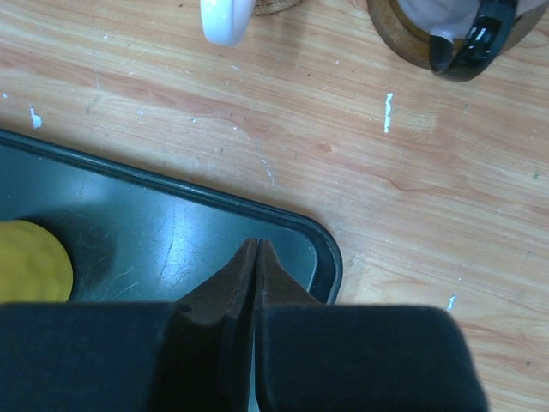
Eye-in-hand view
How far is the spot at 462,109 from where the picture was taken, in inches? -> Looks like 9 inches.
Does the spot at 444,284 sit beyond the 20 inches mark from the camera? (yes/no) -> No.
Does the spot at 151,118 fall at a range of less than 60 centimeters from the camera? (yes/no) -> Yes.
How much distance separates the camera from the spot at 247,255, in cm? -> Close to 12 centimeters.
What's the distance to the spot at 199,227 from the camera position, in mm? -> The spot at 199,227 sits about 243 millimeters away.
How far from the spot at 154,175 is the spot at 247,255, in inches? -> They're about 5 inches apart.
